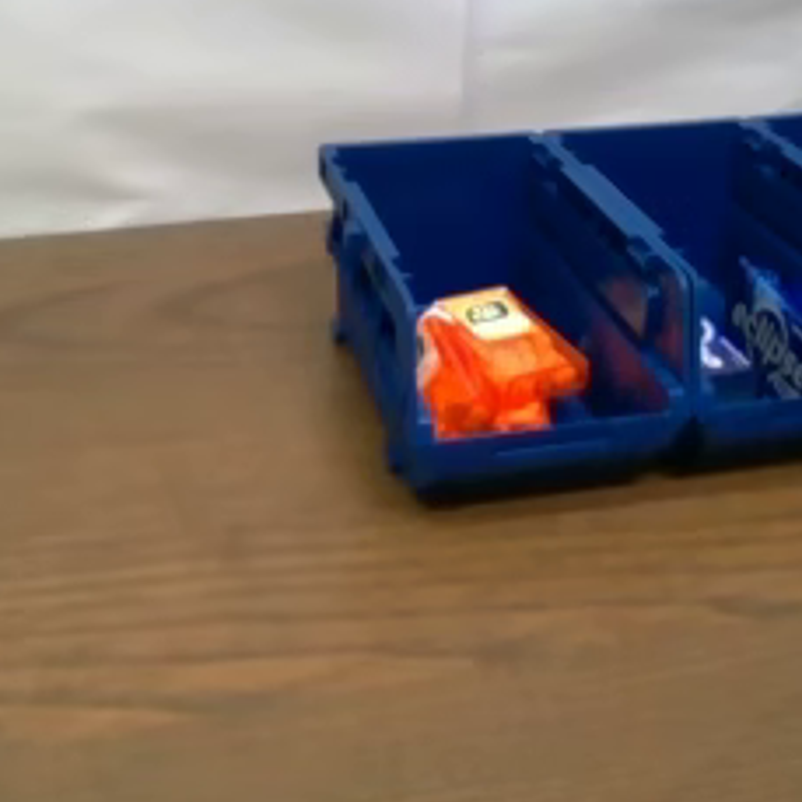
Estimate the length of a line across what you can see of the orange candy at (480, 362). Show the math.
Actual size ~ 5.8 cm
Edge pixels: (419, 369), (579, 352)
Size in pixels = sqrt((579 - 419)**2 + (369 - 352)**2) = 161 px
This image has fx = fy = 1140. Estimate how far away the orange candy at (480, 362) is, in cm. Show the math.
Distance = focal length * actual size / size in pixels = 1140 * 5.8 / 161 = 41.1 cm
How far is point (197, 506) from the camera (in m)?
0.41
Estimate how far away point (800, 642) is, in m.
0.35
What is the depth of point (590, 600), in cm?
36.3
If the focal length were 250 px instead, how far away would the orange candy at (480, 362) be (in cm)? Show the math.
Distance = focal length * actual size / size in pixels = 250 * 5.8 / 161 = 9.0 cm
